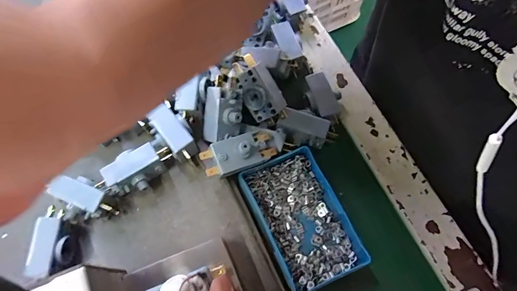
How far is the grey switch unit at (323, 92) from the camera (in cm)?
35.1
